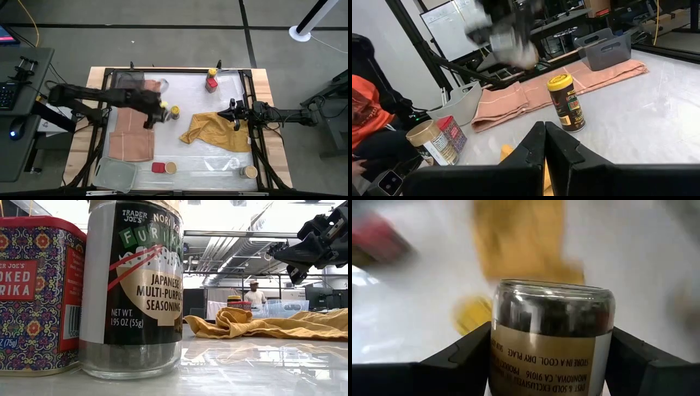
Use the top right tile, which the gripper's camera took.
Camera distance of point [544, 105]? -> 50.0 cm.
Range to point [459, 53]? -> 296.0 cm.
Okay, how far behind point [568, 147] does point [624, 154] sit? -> 19.9 cm.
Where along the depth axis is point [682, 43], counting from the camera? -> 233.2 cm.
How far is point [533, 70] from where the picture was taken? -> 79.7 cm.
